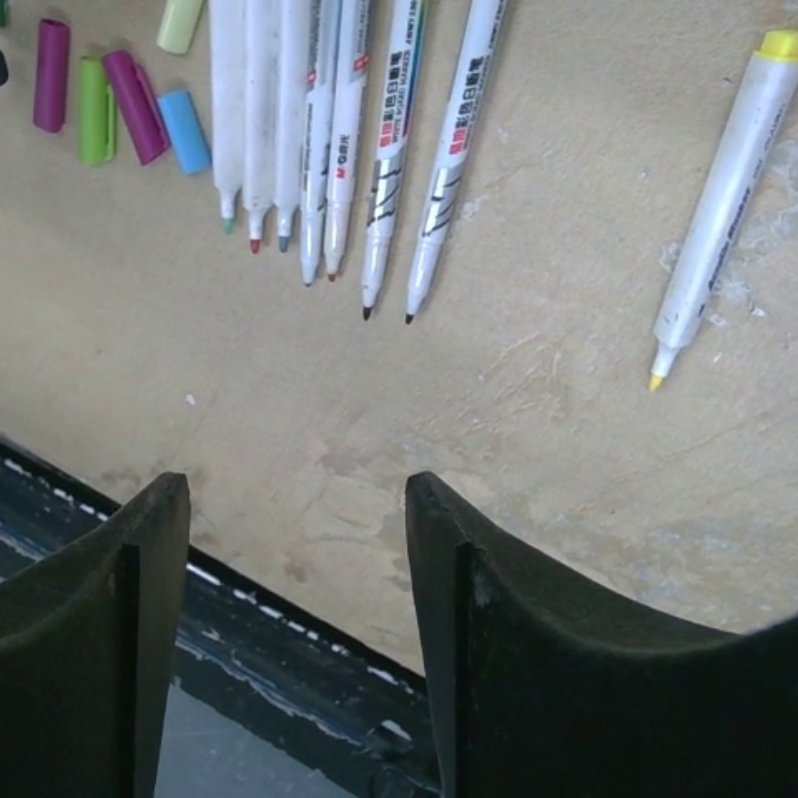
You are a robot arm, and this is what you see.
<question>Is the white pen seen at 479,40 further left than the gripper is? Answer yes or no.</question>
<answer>No.</answer>
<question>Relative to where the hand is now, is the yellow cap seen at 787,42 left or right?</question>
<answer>For the yellow cap seen at 787,42, it's right.</answer>
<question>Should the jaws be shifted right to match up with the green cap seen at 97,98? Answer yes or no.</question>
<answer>No.</answer>
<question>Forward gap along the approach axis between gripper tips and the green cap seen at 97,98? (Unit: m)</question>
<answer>0.193 metres.</answer>
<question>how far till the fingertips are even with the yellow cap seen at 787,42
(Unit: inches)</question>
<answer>Something like 4.3 inches.</answer>
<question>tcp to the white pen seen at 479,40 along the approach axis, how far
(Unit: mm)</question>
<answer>Around 141 millimetres forward.</answer>
